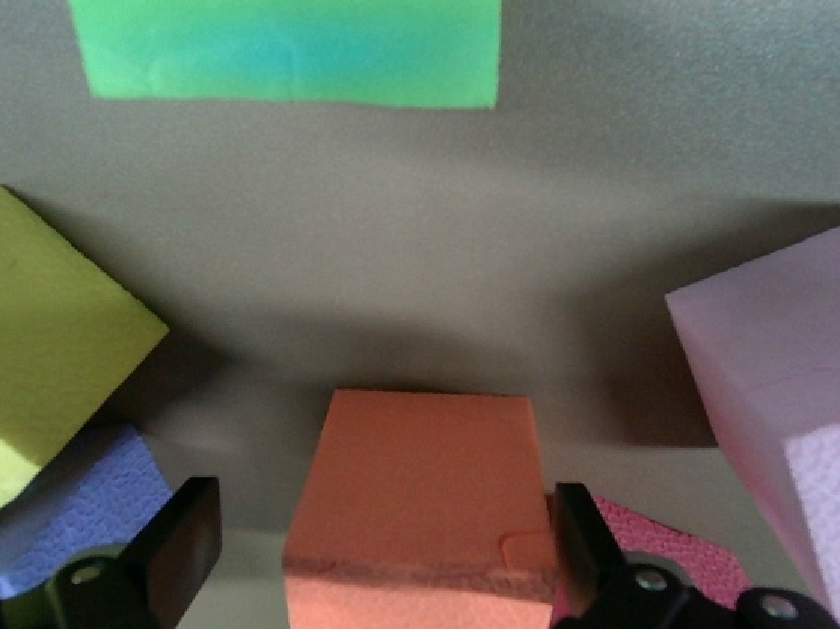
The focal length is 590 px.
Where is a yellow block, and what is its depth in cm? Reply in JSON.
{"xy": [18, 338], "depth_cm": 13.2}
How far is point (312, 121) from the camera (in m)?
0.145
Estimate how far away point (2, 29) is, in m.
0.139
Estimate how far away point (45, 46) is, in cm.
14.0
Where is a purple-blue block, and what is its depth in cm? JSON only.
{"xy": [74, 503], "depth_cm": 15.9}
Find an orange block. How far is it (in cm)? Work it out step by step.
Location: (420, 503)
Edge pixels: (293, 518), (551, 518)
Size in the image = 551 - 293 = 258 px
True size ≈ 5.9 cm
Depth = focal length × true size / size in the image = 590 × 5.9 / 258 = 13.5 cm
